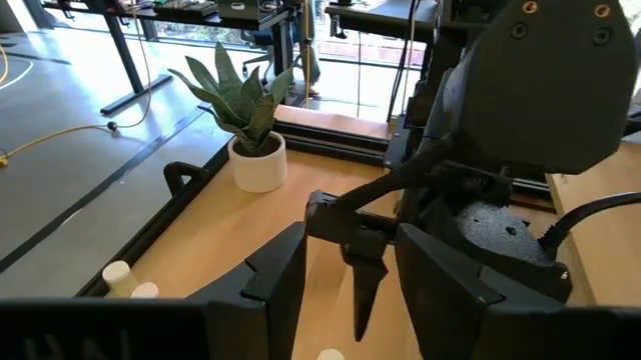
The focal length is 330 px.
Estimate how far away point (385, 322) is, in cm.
40.0
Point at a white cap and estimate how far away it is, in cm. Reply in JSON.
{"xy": [147, 286], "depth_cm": 36.6}
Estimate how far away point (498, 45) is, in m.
0.127
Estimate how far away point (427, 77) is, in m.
0.500
